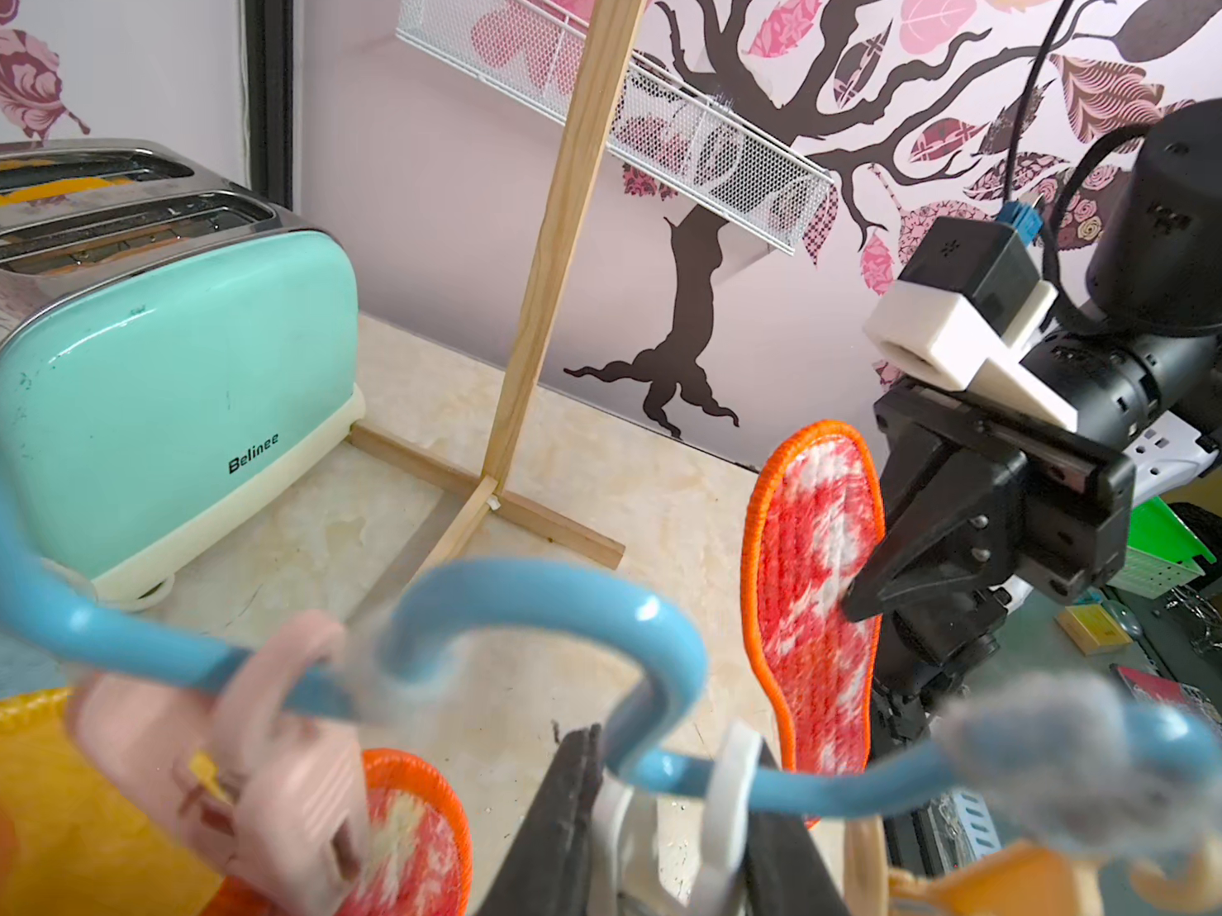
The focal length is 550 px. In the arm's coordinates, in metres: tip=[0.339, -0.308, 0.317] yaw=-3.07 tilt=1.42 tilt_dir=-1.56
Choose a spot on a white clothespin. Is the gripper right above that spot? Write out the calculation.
White clothespin: at (733, 781)
Spot straight below the gripper: below the picture
Offset right in the picture ≈ 0.005 m
Offset up in the picture ≈ -0.010 m (as if seen from straight overhead; perspective puts the point's pixel above the landing spot)
Picture right, in the arm's axes = (cos(yaw), sin(yaw)) = (cos(-3.07), sin(-3.07)) = (-0.997, -0.072)
Picture up, in the arm's axes = (-sin(yaw), cos(yaw)) = (0.072, -0.997)
Move = offset right × picture right + offset up × picture up = 0.005 × (-0.997, -0.072) + (-0.010) × (0.072, -0.997) = (-0.006, 0.010) m
New position = tip + move = (0.339, -0.308) + (-0.006, 0.010) = (0.333, -0.298) m
Length of the move = √((-0.006)² + 0.010²) = 0.012 m
Lined up (within 0.02 m)? 0.012 < 0.02, so yes
